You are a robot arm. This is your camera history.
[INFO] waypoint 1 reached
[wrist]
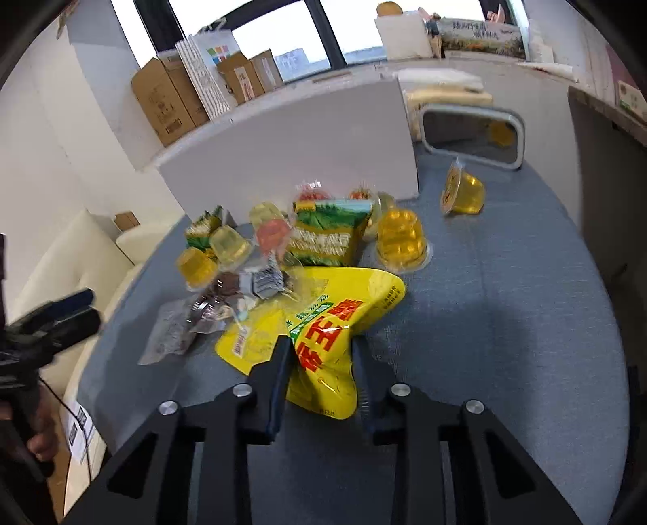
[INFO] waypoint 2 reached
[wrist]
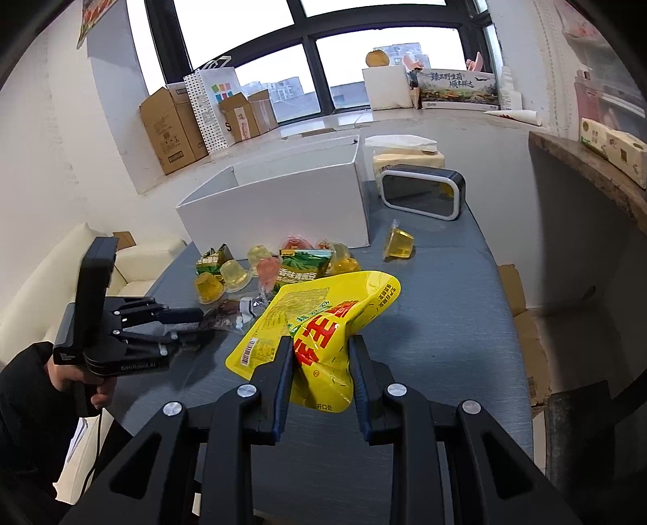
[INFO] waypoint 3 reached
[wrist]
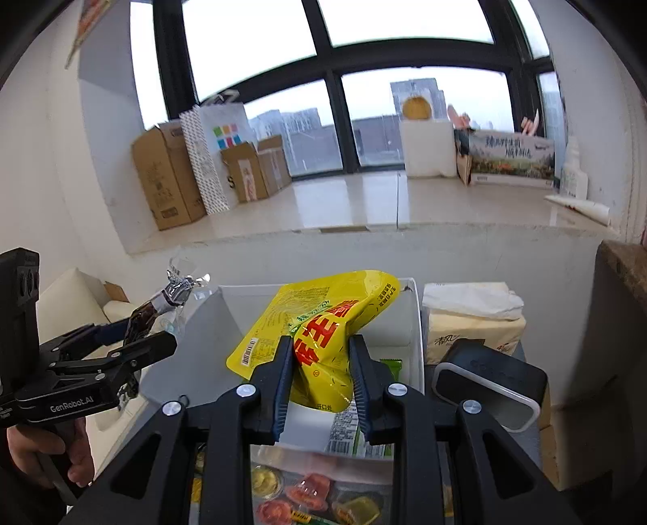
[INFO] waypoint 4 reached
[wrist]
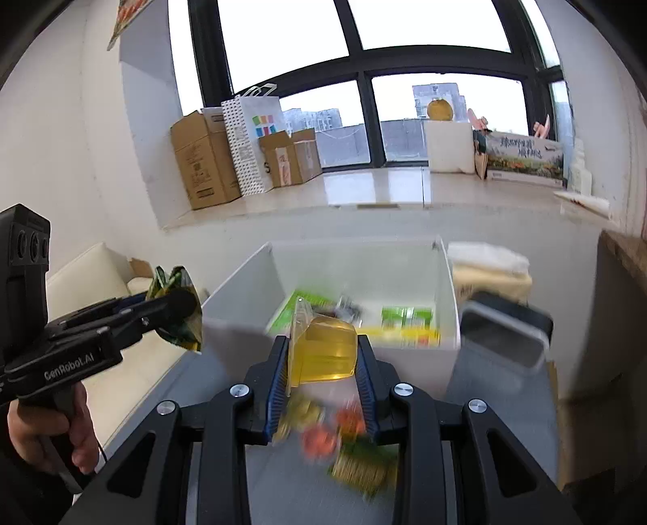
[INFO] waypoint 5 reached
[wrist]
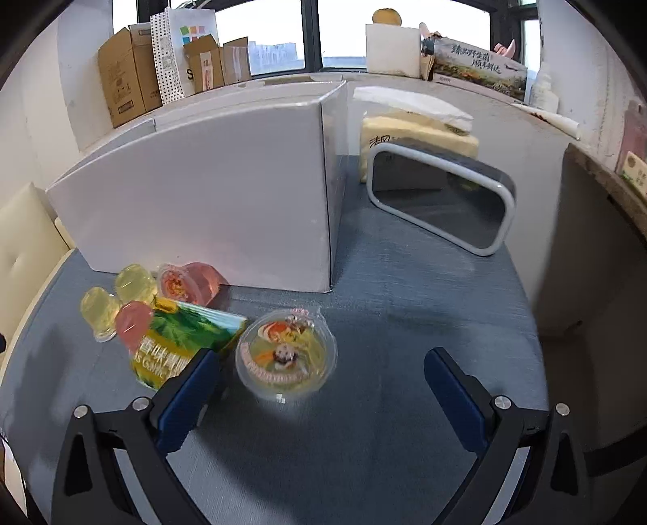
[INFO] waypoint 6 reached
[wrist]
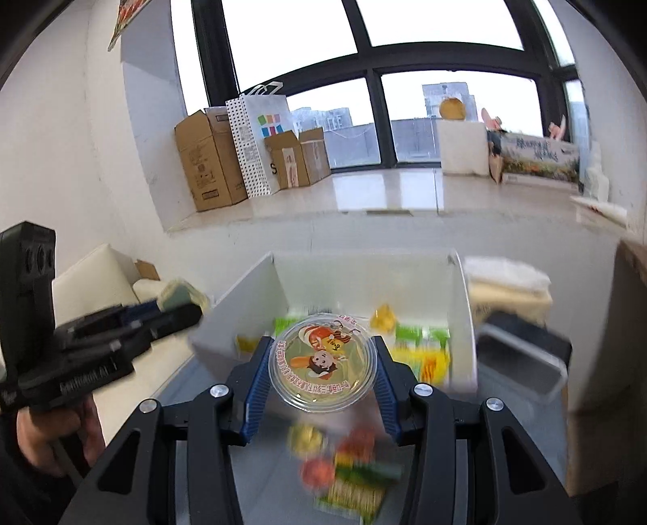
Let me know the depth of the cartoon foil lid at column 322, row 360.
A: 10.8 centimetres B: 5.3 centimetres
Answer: A
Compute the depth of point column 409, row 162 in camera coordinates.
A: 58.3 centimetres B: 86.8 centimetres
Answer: B
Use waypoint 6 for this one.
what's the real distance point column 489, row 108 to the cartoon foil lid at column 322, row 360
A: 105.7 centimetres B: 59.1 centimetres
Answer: A
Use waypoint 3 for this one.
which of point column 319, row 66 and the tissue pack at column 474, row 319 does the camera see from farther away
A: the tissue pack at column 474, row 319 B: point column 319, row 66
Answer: B
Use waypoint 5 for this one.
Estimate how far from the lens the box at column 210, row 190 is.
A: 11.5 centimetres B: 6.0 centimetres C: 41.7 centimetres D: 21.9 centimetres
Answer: A
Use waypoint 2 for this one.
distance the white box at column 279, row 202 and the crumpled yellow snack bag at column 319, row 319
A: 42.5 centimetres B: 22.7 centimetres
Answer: B
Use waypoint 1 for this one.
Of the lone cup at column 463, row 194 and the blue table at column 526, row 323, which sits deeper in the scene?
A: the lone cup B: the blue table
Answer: A
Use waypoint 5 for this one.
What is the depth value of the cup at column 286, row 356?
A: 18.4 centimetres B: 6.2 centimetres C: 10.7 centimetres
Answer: C
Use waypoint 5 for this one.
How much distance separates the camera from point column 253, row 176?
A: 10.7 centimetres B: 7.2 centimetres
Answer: A
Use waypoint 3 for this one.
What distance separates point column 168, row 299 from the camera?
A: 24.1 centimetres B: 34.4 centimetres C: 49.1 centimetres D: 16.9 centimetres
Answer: D
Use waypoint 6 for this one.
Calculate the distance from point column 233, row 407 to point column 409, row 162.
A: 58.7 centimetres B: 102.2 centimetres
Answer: B
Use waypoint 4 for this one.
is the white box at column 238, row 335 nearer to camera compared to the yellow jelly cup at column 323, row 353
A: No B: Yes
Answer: A
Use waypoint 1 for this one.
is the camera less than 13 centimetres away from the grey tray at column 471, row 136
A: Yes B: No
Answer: B
